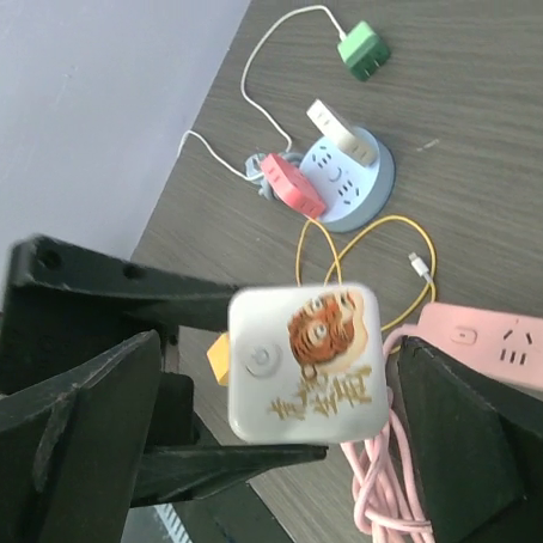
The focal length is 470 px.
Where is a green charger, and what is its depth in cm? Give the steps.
Location: (364, 53)
Opposite edges: (347, 35), (377, 68)
Apparent size = sqrt((377 - 347)^2 + (68 - 35)^2) = 45 px
Real size: about 4.9 cm
Distance = focal length * real size / apparent size = 470 * 4.9 / 45 = 51.2 cm
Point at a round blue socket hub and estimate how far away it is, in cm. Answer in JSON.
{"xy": [353, 190], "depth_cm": 43.5}
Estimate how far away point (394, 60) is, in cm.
47.9
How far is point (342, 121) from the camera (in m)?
0.399
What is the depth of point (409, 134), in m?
0.443
